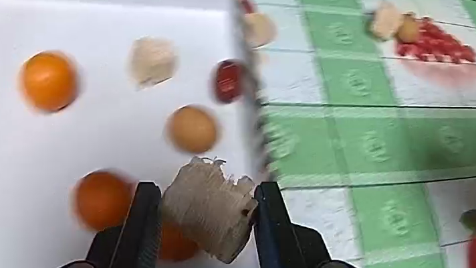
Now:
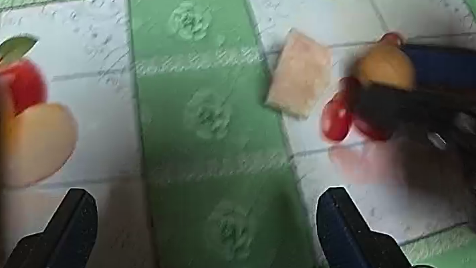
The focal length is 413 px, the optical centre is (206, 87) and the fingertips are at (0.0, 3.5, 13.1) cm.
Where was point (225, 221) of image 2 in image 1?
[354, 77]
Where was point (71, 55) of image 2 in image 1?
out of view
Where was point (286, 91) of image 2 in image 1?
[382, 23]
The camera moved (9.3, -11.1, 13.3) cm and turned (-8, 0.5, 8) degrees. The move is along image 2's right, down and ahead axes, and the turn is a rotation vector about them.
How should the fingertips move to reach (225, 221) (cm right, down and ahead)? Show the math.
In image 1: (354, 77)
Lens distortion: small
Without the rotation = (354, 77) rotated by (8, -0.5, -8) degrees = (345, -2)
Disparity in y = -2 - 221 = -223 px
Pixels from centre = -2 - 87 = -89 px
Depth = (focal length * move down - pixels from centre * move ahead) / disparity = (413 * (-11.1) - (-89) * 13.3) / (-223) = (-4584.3 - (-1183.7)) / (-223) = -3400.6 / (-223) = 15.2 cm
Right of the camera ~ 0.7 cm
Down from the camera ~ 5.1 cm
Offset = (right, down, depth) - fingertips = (0.7, 5.1, 15.2) - (0.0, 3.5, 13.1) = (0.7, 1.6, 2.1) cm
Would closing now pinch that exact spot? no
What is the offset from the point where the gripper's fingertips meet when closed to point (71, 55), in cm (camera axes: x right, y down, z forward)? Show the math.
In image 1: out of view, so can't triangulate
Depth ~ 18.2 cm
Right of the camera ~ -6.2 cm
Down from the camera ~ -1.5 cm
Offset = (right, down, depth) - fingertips = (-6.2, -1.5, 18.2) - (0.0, 3.5, 13.1) = (-6.2, -5.0, 5.1) cm
Would closing now pinch that exact spot? no
